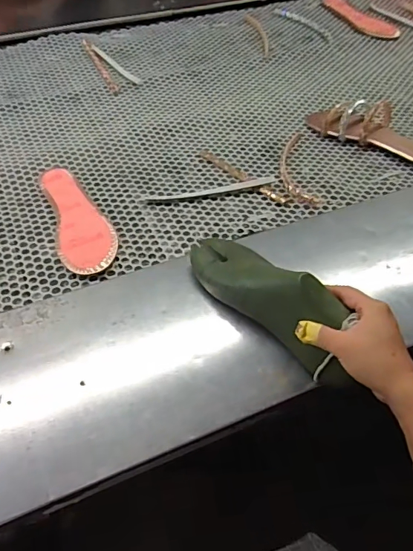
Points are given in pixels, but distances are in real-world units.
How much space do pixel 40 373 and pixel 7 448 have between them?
3.38 inches

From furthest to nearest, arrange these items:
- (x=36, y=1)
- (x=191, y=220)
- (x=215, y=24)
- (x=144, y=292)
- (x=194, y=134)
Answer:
(x=36, y=1), (x=215, y=24), (x=194, y=134), (x=191, y=220), (x=144, y=292)

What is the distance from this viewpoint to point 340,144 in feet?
2.89

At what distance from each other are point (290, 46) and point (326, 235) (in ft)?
2.36

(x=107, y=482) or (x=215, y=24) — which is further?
(x=215, y=24)

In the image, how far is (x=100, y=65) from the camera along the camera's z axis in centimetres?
104.2

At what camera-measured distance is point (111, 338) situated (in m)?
0.53

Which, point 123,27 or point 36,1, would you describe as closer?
point 123,27

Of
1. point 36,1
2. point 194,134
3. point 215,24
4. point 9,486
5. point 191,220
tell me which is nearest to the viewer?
point 9,486

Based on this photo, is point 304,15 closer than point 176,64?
No

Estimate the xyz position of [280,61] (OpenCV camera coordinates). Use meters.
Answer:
(0.175, -0.512, 1.115)

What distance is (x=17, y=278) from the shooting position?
627mm

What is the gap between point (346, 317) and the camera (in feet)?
1.53

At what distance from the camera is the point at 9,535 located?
3.308 feet

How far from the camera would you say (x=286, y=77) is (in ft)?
3.53

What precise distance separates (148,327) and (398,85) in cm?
87.7

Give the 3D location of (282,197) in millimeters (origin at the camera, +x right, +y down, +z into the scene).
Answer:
(127, -130, 772)

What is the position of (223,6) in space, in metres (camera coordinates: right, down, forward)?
(0.047, -0.754, 1.306)

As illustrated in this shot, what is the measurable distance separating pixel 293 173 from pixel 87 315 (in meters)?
0.46

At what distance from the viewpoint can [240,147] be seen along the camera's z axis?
868mm

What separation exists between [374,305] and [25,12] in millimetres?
1563

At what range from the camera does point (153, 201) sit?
0.74 metres

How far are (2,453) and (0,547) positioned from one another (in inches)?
30.25
